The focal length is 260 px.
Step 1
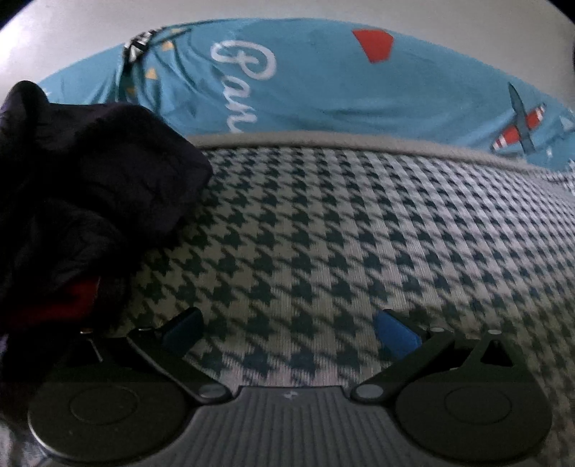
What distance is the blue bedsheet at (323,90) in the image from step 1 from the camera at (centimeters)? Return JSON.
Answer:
{"value_cm": 29.0}
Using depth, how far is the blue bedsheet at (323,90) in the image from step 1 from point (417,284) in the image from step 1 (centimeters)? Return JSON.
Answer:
{"value_cm": 25.8}
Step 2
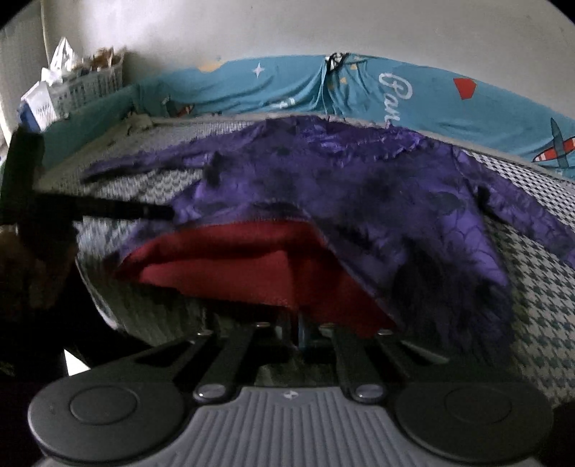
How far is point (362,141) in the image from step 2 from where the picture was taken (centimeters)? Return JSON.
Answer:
{"value_cm": 46.2}
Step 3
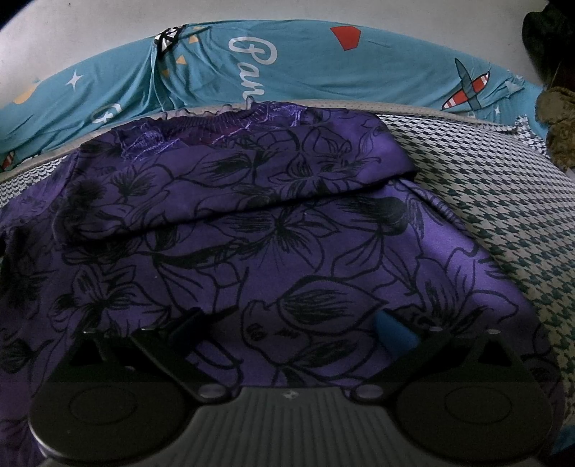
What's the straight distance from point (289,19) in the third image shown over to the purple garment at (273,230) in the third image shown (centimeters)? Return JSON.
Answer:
{"value_cm": 43.8}
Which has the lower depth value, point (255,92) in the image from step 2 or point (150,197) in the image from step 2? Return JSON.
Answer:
{"value": "point (150,197) in the image from step 2"}
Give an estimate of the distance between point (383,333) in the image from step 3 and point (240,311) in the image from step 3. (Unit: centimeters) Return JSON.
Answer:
{"value_cm": 8.2}
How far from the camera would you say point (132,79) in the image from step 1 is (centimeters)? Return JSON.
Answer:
{"value_cm": 26.0}
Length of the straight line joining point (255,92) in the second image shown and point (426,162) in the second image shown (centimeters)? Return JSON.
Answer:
{"value_cm": 48.3}
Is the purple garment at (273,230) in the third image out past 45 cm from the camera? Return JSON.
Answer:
{"value": false}
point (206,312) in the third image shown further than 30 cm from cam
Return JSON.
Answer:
{"value": false}
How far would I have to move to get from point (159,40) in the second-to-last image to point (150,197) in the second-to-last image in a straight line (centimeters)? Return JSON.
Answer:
{"value_cm": 76.1}
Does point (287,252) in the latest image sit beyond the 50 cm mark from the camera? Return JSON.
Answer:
{"value": false}
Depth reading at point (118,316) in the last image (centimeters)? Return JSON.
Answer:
{"value_cm": 14.4}
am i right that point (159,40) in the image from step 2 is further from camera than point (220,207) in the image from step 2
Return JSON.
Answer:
{"value": true}
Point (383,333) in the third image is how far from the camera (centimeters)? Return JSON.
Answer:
{"value_cm": 13.3}
